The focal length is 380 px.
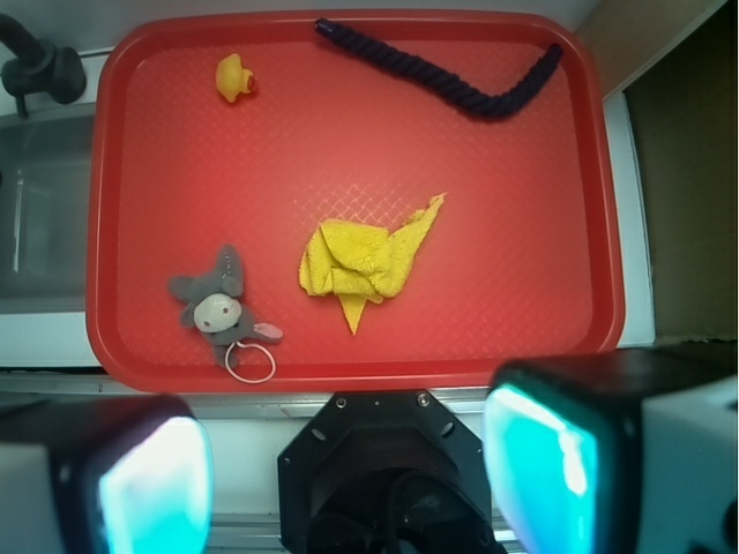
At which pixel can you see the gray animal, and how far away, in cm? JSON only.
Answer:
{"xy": [216, 306], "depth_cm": 27.6}

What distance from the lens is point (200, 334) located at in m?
0.299

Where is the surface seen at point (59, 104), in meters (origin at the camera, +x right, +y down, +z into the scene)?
(-0.265, -0.162, 0.320)

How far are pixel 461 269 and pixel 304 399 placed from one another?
163 mm

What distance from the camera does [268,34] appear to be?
1.018 feet

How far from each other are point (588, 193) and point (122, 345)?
402mm

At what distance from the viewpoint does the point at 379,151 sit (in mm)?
313

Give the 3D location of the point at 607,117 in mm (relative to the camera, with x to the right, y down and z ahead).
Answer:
(230, -148, 323)

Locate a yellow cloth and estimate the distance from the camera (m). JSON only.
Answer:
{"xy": [352, 263], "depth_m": 0.284}

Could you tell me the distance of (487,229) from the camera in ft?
1.017

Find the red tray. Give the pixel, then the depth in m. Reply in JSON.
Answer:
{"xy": [543, 334], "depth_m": 0.303}

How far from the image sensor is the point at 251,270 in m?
0.304

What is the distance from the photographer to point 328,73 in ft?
1.041

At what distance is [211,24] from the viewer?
0.989 ft

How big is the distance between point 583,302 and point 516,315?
5.9cm

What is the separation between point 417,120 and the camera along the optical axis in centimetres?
31.6

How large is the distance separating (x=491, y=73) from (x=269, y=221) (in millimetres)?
228
